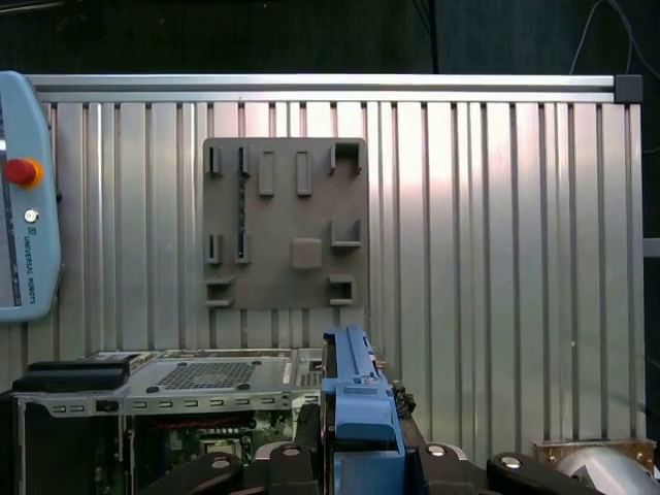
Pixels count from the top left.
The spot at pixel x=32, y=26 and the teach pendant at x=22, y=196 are 126.6 cm apart.
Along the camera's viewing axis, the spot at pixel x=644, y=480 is 49.7 cm out.
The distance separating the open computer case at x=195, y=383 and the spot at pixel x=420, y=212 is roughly 33.5 cm.
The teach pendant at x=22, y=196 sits 47.3 cm from the camera.
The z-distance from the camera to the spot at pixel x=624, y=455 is 52.4 cm.
